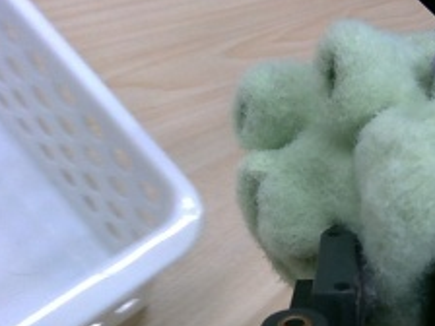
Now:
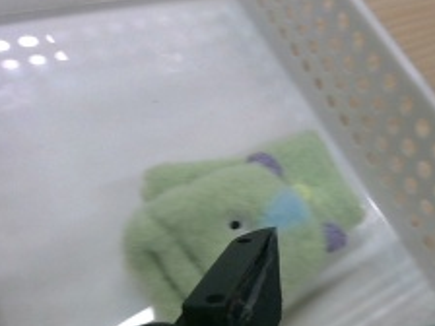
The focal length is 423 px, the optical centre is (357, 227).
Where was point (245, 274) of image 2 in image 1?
on the gripper
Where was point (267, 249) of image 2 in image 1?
on the gripper
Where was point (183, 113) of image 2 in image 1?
out of view
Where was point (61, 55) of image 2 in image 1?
out of view
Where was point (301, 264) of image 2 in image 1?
out of view
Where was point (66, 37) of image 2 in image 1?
out of view
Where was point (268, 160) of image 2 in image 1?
out of view
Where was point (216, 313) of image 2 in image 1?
on the gripper
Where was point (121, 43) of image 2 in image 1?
out of view
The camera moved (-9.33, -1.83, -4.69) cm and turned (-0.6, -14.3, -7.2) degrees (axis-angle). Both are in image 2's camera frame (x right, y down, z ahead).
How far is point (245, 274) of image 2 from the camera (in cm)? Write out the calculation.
Same point in image 1: it moves with the camera, so can't triangulate
Estimated depth ≈ 8.1 cm
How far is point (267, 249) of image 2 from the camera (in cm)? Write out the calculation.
Same point in image 1: it moves with the camera, so can't triangulate
Estimated depth ≈ 9.3 cm
